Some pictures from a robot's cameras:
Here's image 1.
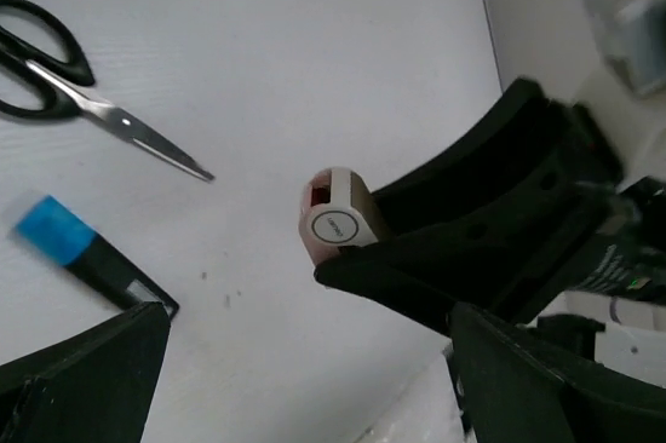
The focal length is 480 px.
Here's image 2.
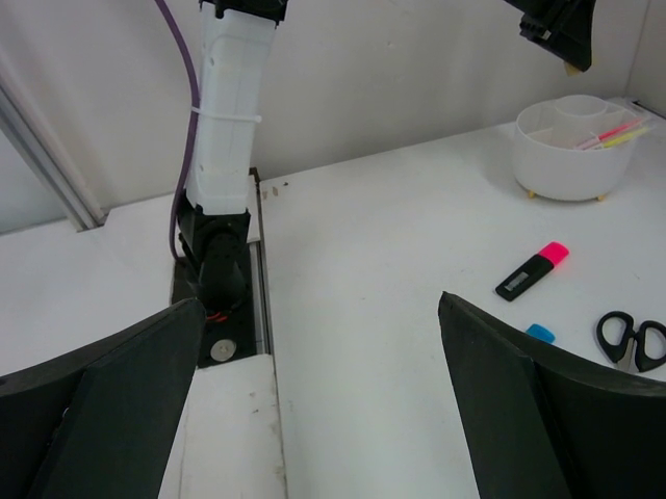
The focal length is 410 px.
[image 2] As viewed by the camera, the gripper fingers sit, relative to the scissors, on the left.
